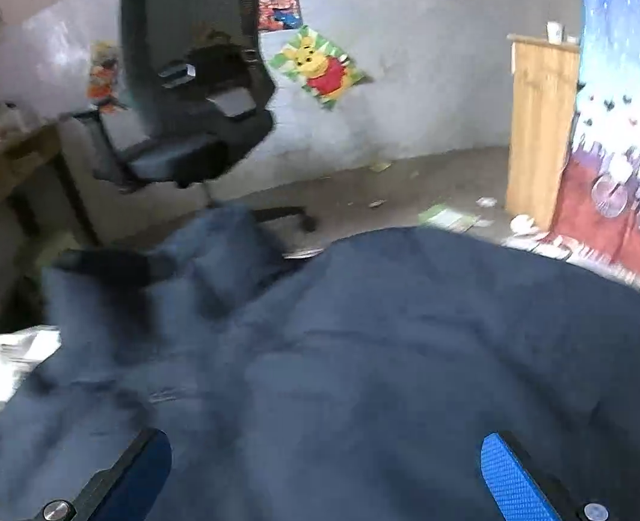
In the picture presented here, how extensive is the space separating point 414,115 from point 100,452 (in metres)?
2.002

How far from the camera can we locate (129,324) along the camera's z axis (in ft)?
0.822

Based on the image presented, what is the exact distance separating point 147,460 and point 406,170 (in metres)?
1.827

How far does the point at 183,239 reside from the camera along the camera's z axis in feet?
1.059

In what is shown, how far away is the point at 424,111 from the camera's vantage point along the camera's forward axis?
184.2cm

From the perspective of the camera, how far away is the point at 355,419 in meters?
0.181

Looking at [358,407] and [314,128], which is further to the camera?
[314,128]

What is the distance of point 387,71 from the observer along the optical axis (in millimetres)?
1678

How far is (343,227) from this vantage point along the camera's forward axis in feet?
4.462

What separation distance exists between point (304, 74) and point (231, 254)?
1557 mm

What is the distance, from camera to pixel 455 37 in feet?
5.380

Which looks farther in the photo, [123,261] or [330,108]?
[330,108]

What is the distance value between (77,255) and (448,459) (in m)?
0.292

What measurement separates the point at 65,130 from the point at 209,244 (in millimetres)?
1593

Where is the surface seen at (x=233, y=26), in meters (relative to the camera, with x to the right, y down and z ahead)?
(-0.213, -0.604, 0.784)

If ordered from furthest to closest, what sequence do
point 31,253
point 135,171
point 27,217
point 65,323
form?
point 27,217
point 31,253
point 135,171
point 65,323

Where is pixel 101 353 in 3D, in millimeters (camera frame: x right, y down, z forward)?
(-163, 62, 233)

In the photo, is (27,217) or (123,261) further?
(27,217)

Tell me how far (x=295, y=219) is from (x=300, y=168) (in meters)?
0.491

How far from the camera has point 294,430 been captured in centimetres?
18.5

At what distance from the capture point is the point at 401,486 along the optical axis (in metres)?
0.146

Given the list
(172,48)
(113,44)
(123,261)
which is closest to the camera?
(123,261)

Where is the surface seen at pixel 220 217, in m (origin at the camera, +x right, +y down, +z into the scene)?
(-0.088, -0.040, 0.321)
